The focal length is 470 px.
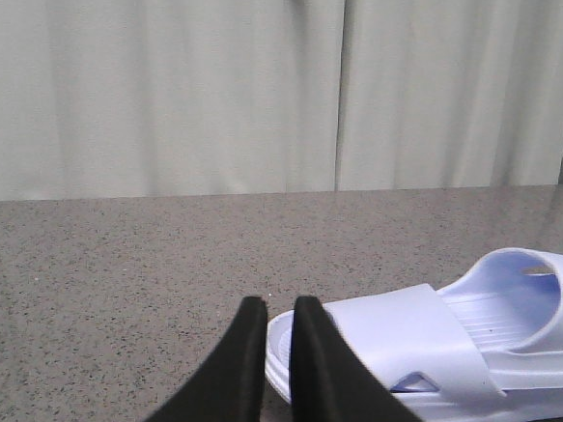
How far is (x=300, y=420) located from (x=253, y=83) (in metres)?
0.543

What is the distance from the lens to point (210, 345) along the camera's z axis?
35.2 cm

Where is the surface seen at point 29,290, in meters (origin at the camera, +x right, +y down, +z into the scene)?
(-0.210, 0.066, 0.403)

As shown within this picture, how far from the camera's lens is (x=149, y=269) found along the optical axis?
44.4cm

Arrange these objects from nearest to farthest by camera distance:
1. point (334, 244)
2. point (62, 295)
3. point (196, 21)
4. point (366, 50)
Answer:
point (62, 295) < point (334, 244) < point (196, 21) < point (366, 50)

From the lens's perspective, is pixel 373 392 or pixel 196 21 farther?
pixel 196 21

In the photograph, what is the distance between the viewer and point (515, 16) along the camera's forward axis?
0.643m

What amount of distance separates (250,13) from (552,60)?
44.7 centimetres

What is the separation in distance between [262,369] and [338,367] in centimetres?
1.3

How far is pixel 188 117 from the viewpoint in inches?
23.53

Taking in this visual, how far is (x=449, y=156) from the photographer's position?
2.359ft

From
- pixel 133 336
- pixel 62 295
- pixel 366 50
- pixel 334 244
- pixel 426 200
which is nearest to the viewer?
pixel 133 336

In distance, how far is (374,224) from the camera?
1.895ft

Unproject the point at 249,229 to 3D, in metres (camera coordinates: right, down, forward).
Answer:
(-0.036, 0.021, 0.540)

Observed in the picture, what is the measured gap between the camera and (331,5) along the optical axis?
0.583 meters

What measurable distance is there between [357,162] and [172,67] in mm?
281

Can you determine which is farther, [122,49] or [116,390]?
[122,49]

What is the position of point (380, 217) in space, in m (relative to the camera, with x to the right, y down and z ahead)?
(0.124, 0.008, 0.598)

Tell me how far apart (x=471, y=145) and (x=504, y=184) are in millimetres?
103

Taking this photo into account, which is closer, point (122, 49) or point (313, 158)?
point (122, 49)

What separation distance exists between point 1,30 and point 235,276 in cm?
35.9

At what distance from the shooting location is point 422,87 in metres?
0.667

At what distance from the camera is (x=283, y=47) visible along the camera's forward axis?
589 mm
